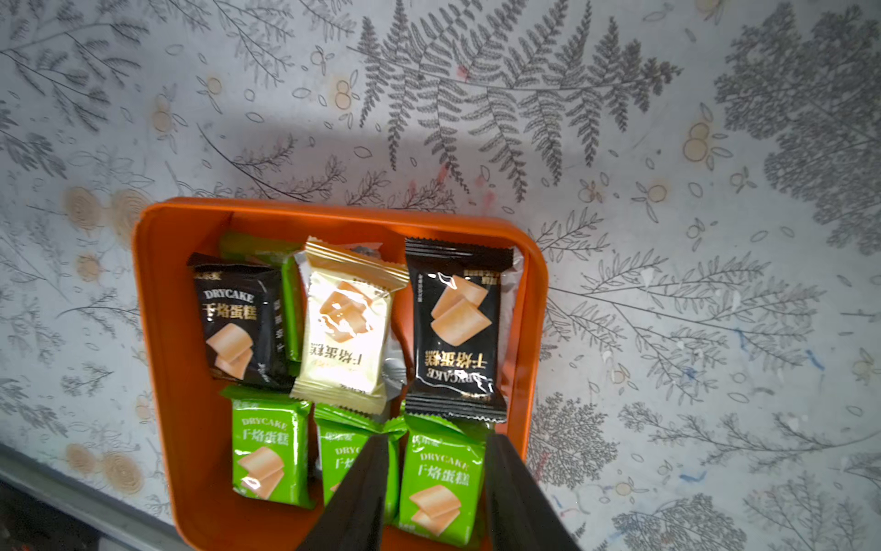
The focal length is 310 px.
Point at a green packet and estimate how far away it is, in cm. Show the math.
Location: (270, 418)
Endpoints: (265, 390), (269, 500)
Apparent size = sqrt((269 - 265)^2 + (500 - 390)^2) = 110 px
Actual size: about 6.6 cm
Distance = focal length * actual size / apparent size = 310 * 6.6 / 110 = 18.6 cm
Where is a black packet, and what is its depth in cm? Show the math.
Location: (454, 270)
Endpoints: (452, 417), (459, 243)
Apparent size = sqrt((459 - 452)^2 + (417 - 243)^2) = 174 px
Actual size: about 8.3 cm
Distance = focal length * actual size / apparent size = 310 * 8.3 / 174 = 14.8 cm
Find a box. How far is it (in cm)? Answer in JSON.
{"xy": [255, 529], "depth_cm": 18.0}
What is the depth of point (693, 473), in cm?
18.3
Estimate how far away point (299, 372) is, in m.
0.174
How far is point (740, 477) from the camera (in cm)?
18.0
